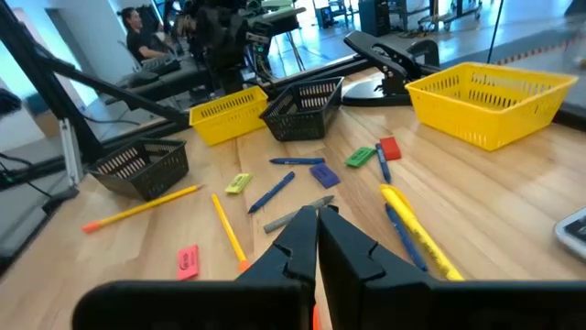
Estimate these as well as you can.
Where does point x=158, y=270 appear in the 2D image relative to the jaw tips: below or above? In the 2D image, point x=158, y=270 is below the jaw tips.
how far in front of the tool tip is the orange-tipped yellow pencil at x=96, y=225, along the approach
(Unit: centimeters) Roughly 27.5 cm ahead of the tips.
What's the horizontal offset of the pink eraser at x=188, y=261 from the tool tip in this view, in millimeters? About 119 mm left, I think.
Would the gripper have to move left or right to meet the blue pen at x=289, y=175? The answer is left.
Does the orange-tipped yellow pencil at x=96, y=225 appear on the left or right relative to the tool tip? For the orange-tipped yellow pencil at x=96, y=225, it's left.
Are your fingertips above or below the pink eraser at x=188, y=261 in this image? In the image, the fingertips are above the pink eraser at x=188, y=261.
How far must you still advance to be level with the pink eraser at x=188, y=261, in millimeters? Something like 164 mm.
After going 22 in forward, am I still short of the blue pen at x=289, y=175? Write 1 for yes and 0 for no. 0
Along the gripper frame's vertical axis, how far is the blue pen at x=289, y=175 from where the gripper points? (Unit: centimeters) It's 9.7 cm down in the gripper's frame.
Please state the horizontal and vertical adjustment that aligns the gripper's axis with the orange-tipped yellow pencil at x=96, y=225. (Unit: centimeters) You'd move 29.2 cm left and 17.3 cm down.
